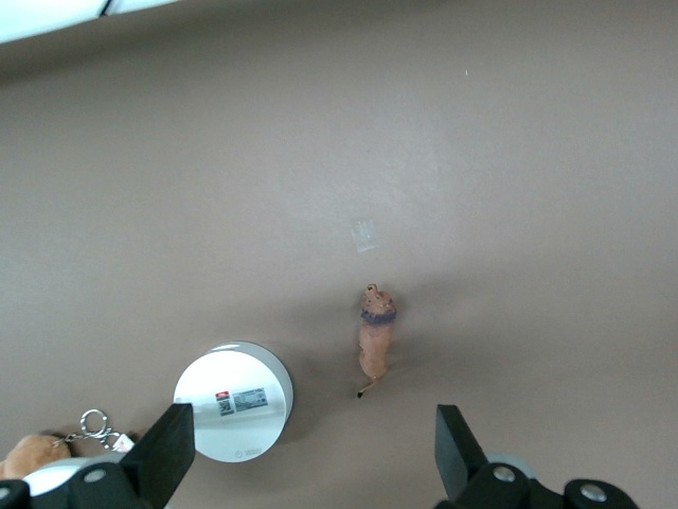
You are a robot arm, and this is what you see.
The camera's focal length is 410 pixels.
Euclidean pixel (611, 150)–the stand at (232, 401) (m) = 0.463
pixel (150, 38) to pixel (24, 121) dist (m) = 0.168
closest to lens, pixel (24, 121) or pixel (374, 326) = pixel (374, 326)
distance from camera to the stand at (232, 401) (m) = 0.425
